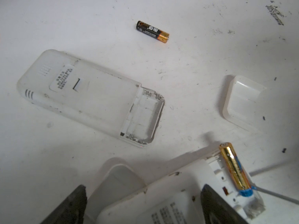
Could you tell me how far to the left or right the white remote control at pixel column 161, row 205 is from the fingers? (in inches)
right 0.5 inches
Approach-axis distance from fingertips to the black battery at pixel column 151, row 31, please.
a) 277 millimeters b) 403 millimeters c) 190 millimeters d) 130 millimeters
d) 130 millimeters
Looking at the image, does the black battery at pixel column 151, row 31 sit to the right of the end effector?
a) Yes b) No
a) Yes
